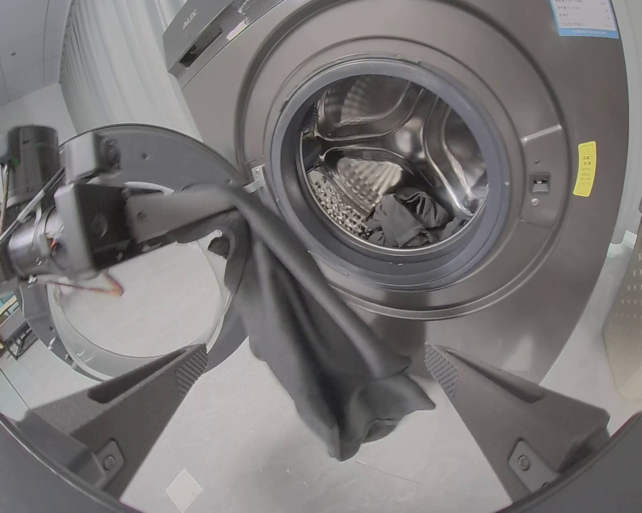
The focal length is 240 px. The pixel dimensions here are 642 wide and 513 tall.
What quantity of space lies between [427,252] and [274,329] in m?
0.305

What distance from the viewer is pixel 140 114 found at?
1.186 metres

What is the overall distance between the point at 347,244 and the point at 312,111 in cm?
24.3

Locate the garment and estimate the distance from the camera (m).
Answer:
(311, 335), 0.169 m

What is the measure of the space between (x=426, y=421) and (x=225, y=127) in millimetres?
689

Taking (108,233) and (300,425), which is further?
(300,425)

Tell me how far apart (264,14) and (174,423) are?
0.958 m

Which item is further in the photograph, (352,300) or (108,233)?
(352,300)

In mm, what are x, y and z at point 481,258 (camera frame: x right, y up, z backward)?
(200, -6, -263)

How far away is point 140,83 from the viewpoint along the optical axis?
98.6 cm

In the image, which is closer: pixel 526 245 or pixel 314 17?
pixel 314 17

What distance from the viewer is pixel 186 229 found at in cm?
13.3

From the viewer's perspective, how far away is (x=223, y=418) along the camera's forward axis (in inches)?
22.04

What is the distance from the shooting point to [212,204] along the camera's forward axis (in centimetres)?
13.2

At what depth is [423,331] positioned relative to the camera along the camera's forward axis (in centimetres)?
39.4

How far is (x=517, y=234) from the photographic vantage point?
22.3cm

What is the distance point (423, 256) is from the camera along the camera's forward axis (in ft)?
1.239

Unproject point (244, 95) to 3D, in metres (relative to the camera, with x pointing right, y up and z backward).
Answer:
(-0.109, 0.230, -0.280)
